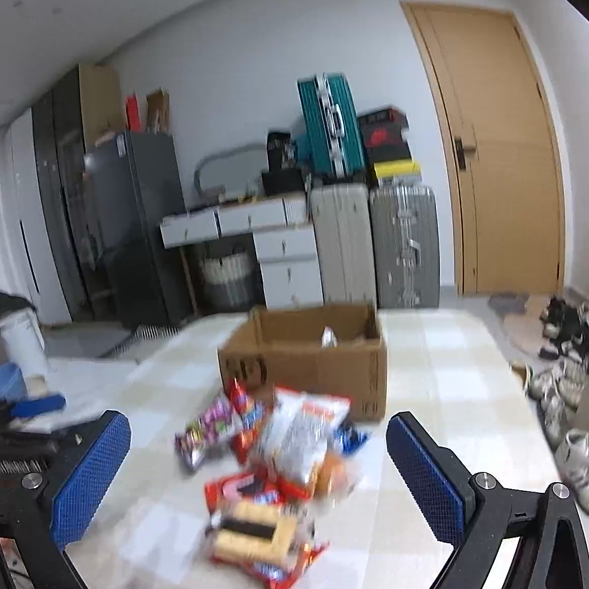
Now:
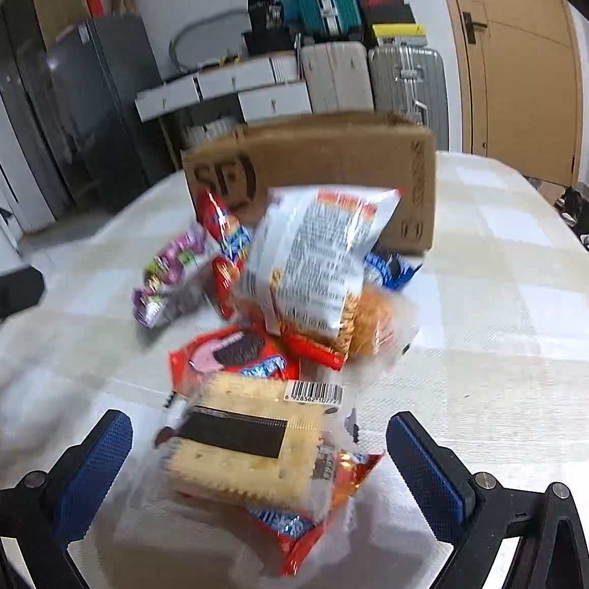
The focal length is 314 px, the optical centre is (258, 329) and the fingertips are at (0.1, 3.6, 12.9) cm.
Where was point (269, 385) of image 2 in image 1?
[268, 508]
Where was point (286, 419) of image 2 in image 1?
[276, 522]
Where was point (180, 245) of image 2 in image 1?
[213, 413]
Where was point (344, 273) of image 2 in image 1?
[314, 449]
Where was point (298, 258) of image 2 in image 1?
[288, 441]
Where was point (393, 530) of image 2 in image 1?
[331, 587]
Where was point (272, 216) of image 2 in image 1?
[276, 416]
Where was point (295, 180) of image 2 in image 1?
[292, 382]
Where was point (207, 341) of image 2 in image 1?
[231, 480]
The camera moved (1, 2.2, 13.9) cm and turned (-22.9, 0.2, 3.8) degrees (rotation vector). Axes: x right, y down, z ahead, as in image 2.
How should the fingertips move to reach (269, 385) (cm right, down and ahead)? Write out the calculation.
Match in image 1: (268, 508)
Lens distortion: too large to triangulate
Estimated depth ~ 13.1 cm
Right of the camera = (x - centre x) * depth / focal length = (269 - 258) * 13.1 / 314 = 0.5 cm
Down from the camera = (y - centre y) * depth / focal length = (385 - 329) * 13.1 / 314 = 2.3 cm
From the fingertips = (right, down, depth) - fingertips = (0.5, 2.3, 13.1) - (0.1, 3.6, 12.9) = (0.4, -1.3, 0.2) cm
Between the fingers? maybe
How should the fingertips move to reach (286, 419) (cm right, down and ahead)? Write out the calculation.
Match in image 1: (276, 522)
Lens distortion: too large to triangulate
Estimated depth ~ 11.8 cm
Right of the camera = (x - centre x) * depth / focal length = (286 - 258) * 11.8 / 314 = 1.1 cm
Down from the camera = (y - centre y) * depth / focal length = (419 - 329) * 11.8 / 314 = 3.4 cm
From the fingertips = (right, down, depth) - fingertips = (1.1, 3.4, 11.8) - (0.1, 3.6, 12.9) = (1.0, -0.2, -1.1) cm
Between the fingers? yes
